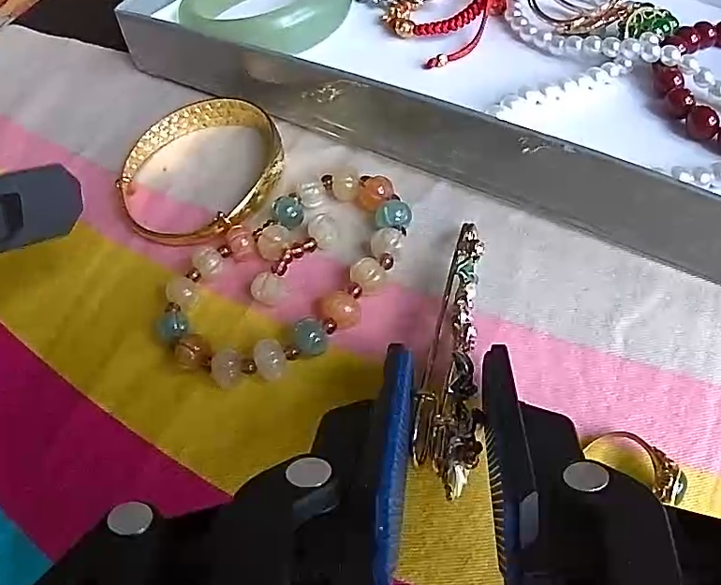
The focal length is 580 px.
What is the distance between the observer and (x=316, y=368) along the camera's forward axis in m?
0.142

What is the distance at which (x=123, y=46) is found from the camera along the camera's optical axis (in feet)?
0.832

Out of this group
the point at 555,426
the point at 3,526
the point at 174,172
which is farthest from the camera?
the point at 174,172

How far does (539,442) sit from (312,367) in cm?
6.9

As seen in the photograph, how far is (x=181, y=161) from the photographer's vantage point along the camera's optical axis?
194 mm

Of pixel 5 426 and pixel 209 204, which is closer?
pixel 5 426

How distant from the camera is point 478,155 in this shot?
0.152 meters

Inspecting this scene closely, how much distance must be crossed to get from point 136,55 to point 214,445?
0.176 meters

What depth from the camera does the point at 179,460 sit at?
0.134 metres

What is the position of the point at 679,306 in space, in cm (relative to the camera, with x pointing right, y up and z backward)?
(8.3, -0.5, -13.4)

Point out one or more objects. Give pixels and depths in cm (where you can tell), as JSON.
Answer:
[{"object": "grey tray", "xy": [537, 186], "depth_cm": 14.8}, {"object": "gold ring", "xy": [659, 472]}, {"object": "gold bangle", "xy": [205, 172]}, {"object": "pastel bead bracelet", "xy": [285, 289]}, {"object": "long gold brooch pin", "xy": [458, 345], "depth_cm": 13.2}]

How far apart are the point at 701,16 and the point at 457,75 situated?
0.412ft

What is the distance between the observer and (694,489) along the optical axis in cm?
10.9

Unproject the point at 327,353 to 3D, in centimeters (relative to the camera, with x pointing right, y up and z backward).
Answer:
(-0.8, -1.5, -14.4)

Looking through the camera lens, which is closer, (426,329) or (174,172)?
(426,329)

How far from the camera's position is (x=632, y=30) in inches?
7.16

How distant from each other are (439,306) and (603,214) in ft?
0.163

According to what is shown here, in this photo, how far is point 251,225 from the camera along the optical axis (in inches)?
6.74
